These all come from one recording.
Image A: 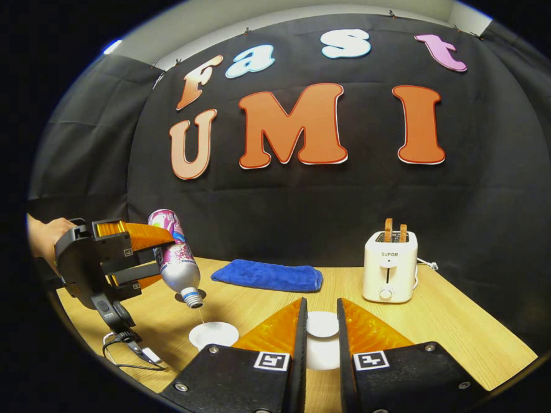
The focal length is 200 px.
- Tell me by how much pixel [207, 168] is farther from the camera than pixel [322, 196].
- roughly 17 cm
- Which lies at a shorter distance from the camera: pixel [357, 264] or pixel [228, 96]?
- pixel [357, 264]
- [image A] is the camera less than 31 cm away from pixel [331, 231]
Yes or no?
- no
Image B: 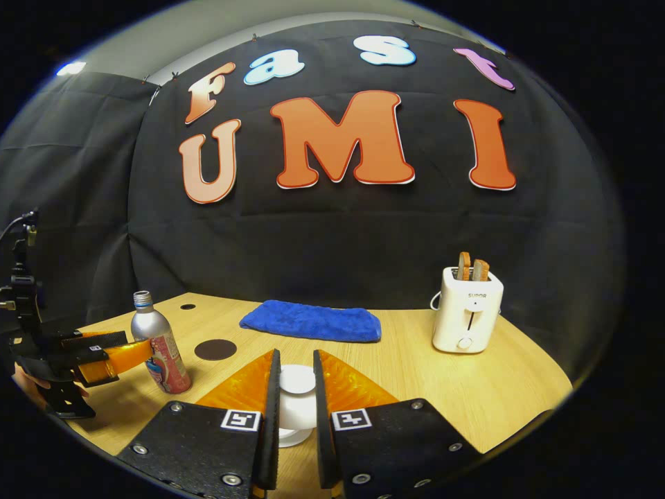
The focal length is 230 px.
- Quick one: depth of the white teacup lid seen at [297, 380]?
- roughly 11 cm
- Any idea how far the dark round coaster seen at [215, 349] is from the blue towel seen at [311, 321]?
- roughly 26 cm
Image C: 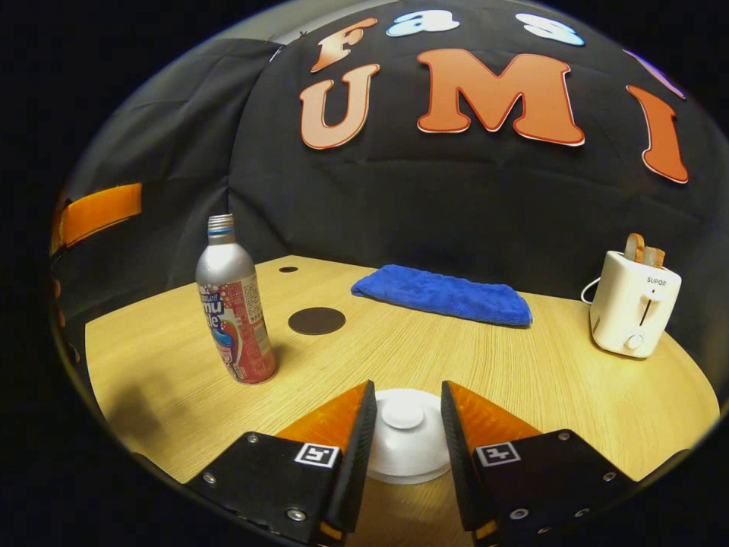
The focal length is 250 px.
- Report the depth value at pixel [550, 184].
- roughly 37 cm
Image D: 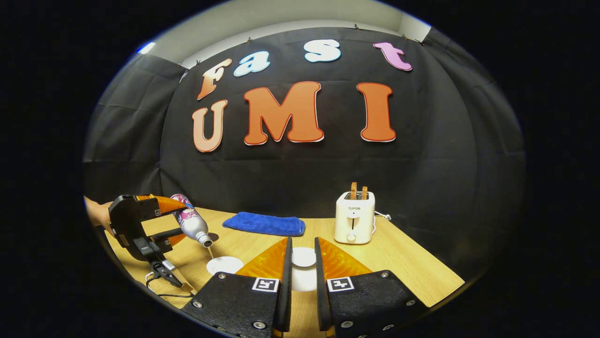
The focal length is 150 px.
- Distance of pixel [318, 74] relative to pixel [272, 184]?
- roughly 64 cm
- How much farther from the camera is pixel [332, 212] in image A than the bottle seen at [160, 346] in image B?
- 42 cm
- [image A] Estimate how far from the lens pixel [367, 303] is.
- roughly 39 cm
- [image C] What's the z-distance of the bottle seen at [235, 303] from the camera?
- roughly 21 cm
